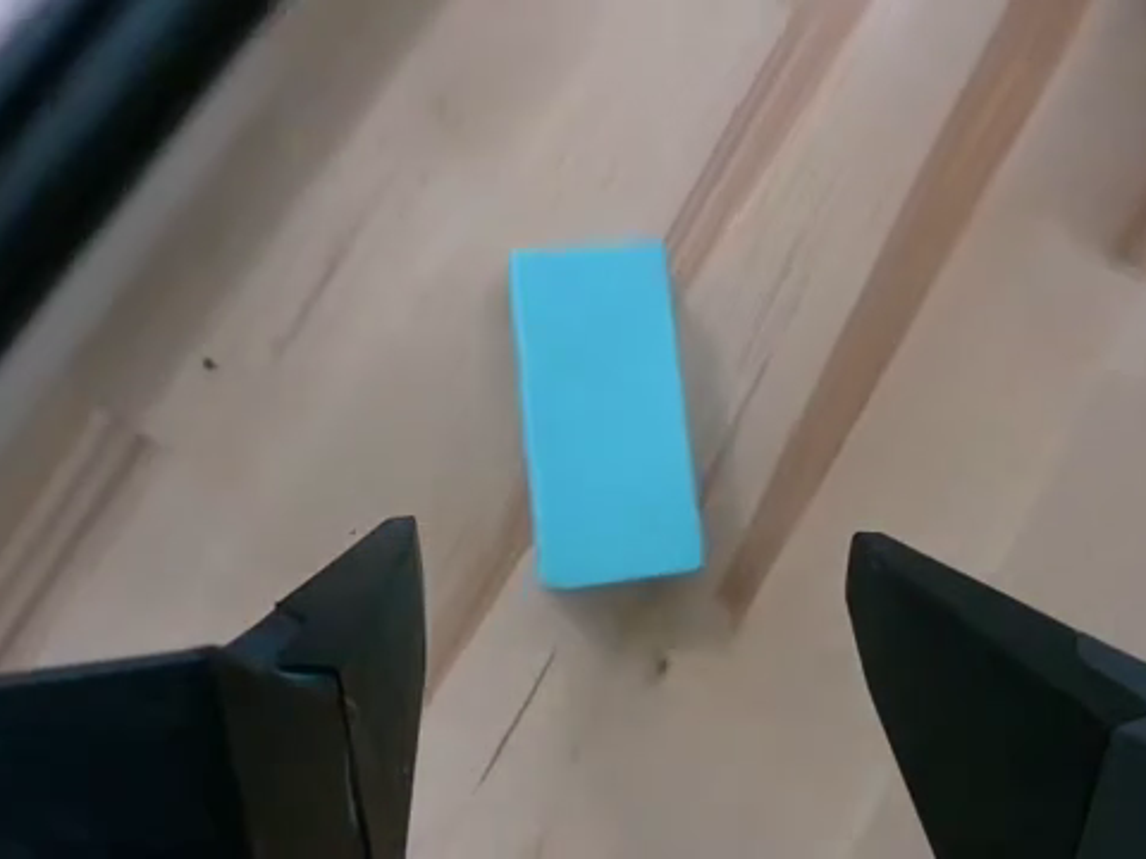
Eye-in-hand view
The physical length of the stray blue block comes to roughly 5.9 centimeters.
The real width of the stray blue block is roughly 2.8 centimeters.
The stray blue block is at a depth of 13.7 centimeters.
